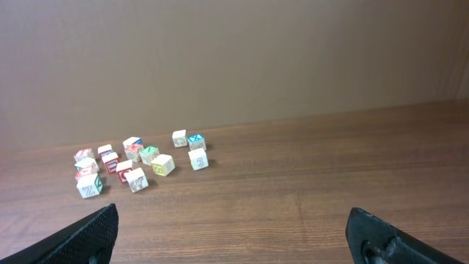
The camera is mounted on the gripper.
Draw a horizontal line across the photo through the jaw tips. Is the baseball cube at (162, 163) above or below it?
above
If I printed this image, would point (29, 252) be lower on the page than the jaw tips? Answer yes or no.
yes
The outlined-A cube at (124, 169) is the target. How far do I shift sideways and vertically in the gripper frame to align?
left by 20.9 centimeters, down by 18.5 centimeters
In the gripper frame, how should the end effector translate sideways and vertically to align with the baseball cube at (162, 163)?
left by 13.7 centimeters, down by 17.7 centimeters
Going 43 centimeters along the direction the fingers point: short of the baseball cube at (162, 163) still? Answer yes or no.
no
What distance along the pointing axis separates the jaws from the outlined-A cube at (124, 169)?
approximately 31.3 centimeters
